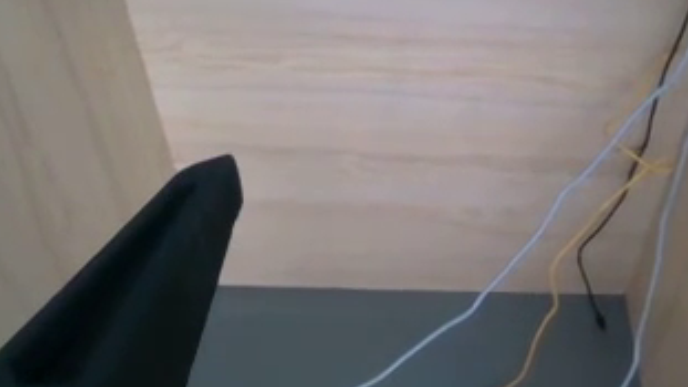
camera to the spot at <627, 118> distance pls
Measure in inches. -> 38.9 in
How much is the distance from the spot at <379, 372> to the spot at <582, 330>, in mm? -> 342 mm
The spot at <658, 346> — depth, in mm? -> 1068 mm
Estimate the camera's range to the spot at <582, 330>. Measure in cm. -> 120.3 cm
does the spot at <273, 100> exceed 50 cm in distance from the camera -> Yes
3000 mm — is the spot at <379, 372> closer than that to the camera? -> Yes
